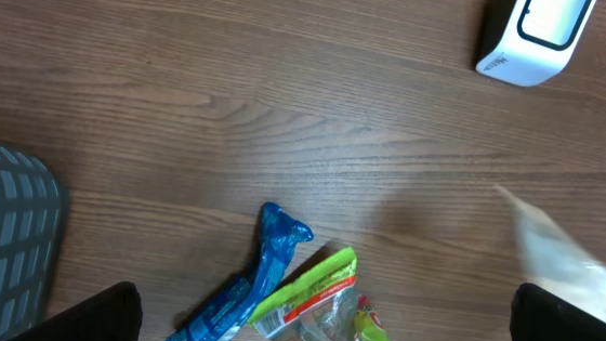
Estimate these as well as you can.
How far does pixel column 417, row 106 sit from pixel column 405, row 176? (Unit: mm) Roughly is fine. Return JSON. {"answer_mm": 88}
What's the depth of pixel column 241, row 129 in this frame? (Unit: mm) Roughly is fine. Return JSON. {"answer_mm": 399}
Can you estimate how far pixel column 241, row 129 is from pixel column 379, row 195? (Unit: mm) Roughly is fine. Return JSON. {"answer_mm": 177}
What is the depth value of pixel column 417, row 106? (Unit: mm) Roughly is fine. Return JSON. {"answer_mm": 426}
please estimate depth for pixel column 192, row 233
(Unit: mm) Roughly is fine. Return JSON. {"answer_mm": 386}
